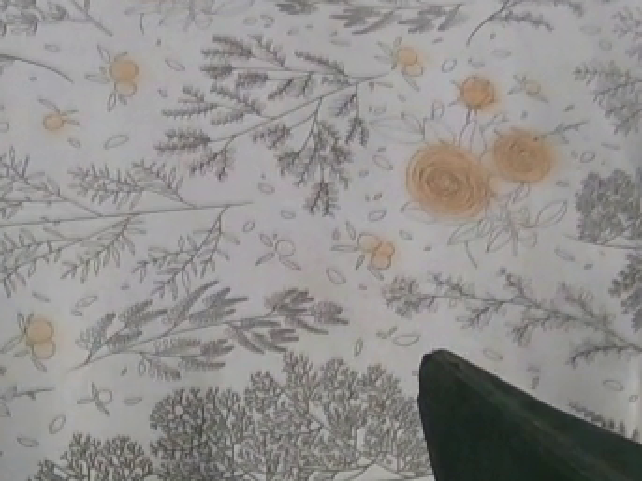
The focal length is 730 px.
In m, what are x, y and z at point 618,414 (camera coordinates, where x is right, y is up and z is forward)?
(0.120, -0.071, 0.311)

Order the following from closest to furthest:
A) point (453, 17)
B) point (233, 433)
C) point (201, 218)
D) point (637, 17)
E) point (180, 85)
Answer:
point (233, 433)
point (201, 218)
point (180, 85)
point (453, 17)
point (637, 17)

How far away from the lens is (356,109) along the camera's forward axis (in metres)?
0.352

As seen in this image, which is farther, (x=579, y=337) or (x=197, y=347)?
(x=579, y=337)

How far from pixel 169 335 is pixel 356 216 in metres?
0.099

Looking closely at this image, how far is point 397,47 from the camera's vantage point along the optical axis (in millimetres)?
374

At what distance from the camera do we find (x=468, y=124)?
0.362 m

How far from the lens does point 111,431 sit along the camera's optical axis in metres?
0.260

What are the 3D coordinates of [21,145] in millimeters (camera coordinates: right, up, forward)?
(-130, 42, 303)

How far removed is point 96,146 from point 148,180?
0.028 meters

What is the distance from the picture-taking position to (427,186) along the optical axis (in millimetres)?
341

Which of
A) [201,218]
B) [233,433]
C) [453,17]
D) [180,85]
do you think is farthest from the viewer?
[453,17]

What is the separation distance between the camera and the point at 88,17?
342 millimetres

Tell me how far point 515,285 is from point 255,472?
140 mm

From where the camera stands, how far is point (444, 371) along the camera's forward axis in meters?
0.139

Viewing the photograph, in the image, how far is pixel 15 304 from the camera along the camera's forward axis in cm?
27.2

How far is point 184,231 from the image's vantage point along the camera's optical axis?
0.994 ft

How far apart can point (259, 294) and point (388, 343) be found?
5.6cm

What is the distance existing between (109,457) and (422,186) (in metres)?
0.181

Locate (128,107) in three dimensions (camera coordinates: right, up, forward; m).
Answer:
(-0.087, 0.060, 0.324)

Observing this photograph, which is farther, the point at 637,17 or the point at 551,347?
the point at 637,17

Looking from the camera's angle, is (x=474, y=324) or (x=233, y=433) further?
(x=474, y=324)

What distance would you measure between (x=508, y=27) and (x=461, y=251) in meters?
0.138
